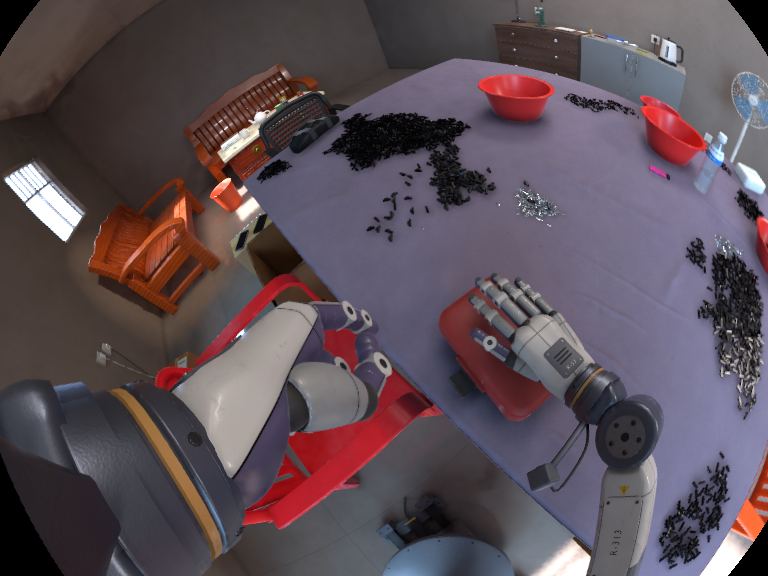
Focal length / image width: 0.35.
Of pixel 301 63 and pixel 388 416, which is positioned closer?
pixel 388 416

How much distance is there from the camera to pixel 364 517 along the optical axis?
88.2cm

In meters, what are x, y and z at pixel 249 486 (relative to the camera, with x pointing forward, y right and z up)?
(0.055, -0.038, -0.056)

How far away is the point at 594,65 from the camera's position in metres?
1.227

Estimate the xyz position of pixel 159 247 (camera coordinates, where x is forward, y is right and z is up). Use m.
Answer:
(1.914, -2.116, 0.382)

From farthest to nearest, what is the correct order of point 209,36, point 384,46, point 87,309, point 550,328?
point 384,46, point 209,36, point 87,309, point 550,328

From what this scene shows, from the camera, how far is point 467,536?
0.576 meters

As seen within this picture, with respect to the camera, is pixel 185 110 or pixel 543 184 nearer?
pixel 543 184

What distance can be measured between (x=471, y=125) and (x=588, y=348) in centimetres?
77.9

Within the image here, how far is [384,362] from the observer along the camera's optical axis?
0.530 ft

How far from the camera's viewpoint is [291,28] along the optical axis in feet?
8.074

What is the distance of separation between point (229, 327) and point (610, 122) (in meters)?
1.550

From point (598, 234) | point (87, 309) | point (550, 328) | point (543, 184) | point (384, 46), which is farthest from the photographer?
point (384, 46)

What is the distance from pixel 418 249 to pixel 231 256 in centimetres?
207.1

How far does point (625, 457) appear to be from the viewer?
0.453ft

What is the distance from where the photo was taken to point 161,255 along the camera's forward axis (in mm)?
1798

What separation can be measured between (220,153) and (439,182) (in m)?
2.794

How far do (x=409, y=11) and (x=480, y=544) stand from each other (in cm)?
515.1

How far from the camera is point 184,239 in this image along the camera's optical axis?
173.7cm

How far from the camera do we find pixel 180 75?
2011 mm

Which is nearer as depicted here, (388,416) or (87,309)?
(388,416)

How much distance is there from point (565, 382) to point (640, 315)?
0.316m

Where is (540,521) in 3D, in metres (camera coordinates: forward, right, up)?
(0.665, 0.630, -0.940)
